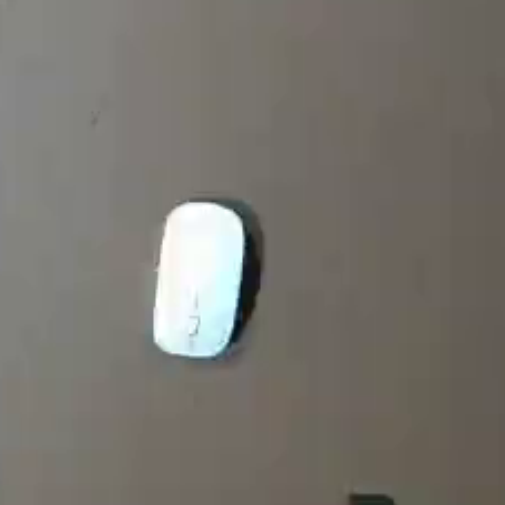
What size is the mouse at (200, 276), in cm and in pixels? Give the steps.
Physical size ≈ 11.5 cm
Edges: (194, 357), (206, 200)
Apparent size = √((206 − 194)² + (357 − 200)²) = 157 px
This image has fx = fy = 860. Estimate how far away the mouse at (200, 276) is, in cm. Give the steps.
Distance = focal length × physical size ÷ apparent size = 860 × 11.5 ÷ 157 = 63.0 cm
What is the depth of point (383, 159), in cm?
61.0
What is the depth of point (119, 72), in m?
0.60
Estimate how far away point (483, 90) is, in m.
0.60
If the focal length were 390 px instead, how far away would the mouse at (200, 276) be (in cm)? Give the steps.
Distance = focal length × physical size ÷ apparent size = 390 × 11.5 ÷ 157 = 28.6 cm
